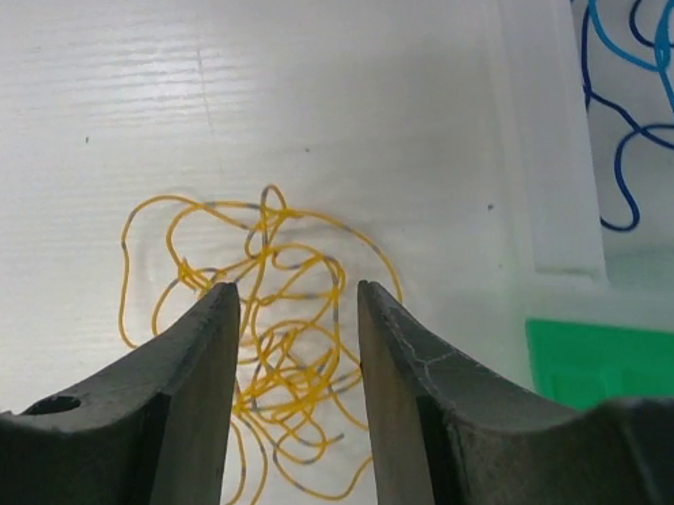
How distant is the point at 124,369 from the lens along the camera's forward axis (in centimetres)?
8.8

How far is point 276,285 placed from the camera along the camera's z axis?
227 mm

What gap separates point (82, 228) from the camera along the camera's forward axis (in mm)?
228

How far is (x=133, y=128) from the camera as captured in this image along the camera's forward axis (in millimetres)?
222

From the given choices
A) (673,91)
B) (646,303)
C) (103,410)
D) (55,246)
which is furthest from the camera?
(55,246)

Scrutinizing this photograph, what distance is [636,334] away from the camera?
0.166m

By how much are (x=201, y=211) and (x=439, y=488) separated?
179 millimetres

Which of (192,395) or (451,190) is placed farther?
(451,190)

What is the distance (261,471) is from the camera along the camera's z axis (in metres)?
0.237

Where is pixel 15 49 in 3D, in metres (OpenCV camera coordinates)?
(-0.128, -0.081, 0.221)

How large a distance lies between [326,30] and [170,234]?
0.098m

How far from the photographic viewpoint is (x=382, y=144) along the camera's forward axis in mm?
219

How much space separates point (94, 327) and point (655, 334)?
196mm

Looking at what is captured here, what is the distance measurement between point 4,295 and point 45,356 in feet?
0.099

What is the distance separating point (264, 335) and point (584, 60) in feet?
0.501

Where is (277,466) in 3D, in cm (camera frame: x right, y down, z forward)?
(-2.4, 8.5, 23.6)

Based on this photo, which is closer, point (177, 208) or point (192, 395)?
point (192, 395)

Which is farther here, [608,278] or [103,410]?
[608,278]

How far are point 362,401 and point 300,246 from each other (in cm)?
6.5

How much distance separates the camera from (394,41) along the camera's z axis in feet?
0.703

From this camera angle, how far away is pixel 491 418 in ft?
0.223

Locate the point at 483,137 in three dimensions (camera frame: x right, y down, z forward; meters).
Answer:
(0.053, -0.042, 0.217)

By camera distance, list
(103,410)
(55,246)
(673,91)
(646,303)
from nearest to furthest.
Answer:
1. (103,410)
2. (646,303)
3. (673,91)
4. (55,246)
